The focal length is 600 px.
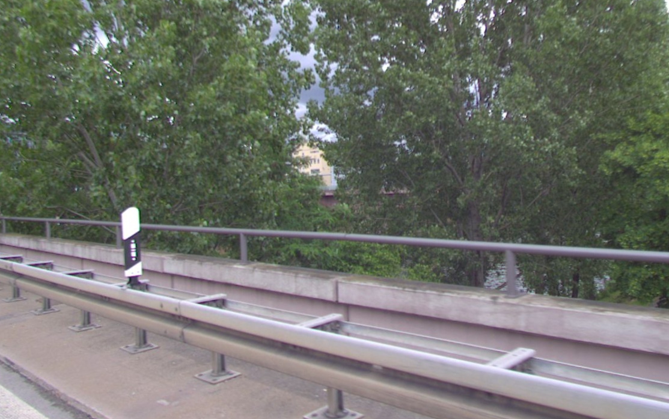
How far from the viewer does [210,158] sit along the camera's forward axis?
508 inches

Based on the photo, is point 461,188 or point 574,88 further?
point 461,188

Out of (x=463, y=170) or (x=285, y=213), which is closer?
(x=285, y=213)

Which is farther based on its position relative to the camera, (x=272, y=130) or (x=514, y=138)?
(x=514, y=138)

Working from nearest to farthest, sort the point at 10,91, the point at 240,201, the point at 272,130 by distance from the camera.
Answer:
the point at 10,91
the point at 240,201
the point at 272,130

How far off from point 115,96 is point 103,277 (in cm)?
489

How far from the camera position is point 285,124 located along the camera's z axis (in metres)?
15.8

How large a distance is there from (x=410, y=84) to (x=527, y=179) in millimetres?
5517

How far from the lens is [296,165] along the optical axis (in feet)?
70.5

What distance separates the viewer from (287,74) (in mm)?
17102

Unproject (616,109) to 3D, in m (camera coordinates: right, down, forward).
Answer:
(10.28, -3.54, 21.13)

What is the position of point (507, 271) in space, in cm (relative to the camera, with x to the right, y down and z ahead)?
(774, 266, 2636)

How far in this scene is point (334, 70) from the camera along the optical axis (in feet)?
77.5

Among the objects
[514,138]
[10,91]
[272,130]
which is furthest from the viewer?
[514,138]

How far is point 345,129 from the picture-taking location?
26003 millimetres

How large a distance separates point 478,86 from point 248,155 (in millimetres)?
13487

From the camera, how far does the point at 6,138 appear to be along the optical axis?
1503cm

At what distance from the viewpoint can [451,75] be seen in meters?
21.3

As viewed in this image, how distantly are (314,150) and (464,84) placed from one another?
22.7ft

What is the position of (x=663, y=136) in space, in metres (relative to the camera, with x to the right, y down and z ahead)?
(11.38, -2.42, 19.98)

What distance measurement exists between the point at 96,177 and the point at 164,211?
14.3ft

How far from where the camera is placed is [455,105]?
2301 cm

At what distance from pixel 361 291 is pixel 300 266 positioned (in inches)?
96.5
